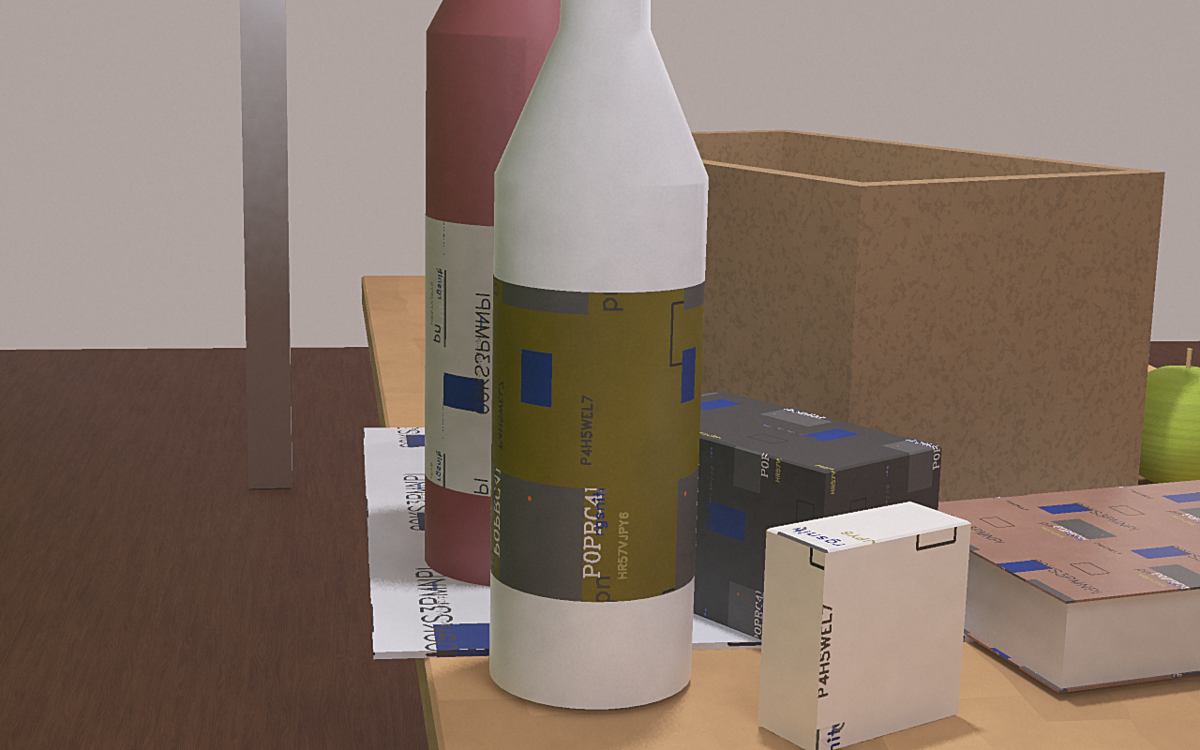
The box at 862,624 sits 23.8 in from the camera.
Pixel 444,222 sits 29.3 in from the camera.
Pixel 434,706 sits 25.3 in from the camera.
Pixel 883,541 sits 23.7 in from the camera.
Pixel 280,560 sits 130.3 in from the camera.
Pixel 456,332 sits 29.4 in from the camera.
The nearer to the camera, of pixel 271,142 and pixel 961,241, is pixel 961,241.
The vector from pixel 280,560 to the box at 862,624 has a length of 110.3 in.
